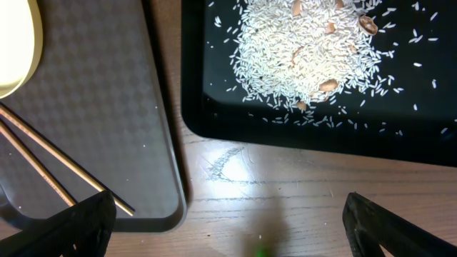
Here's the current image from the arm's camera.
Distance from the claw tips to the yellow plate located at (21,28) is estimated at 305 millimetres.
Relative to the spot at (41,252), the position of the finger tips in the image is higher.
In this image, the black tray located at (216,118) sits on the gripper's left.
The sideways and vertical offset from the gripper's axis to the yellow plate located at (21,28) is 223 millimetres to the left and 65 millimetres up.
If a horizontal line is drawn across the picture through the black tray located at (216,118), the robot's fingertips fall below it.
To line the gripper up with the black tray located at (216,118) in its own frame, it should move 12 millimetres to the left and 24 millimetres down.
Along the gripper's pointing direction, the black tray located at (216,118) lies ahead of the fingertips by 162 millimetres.
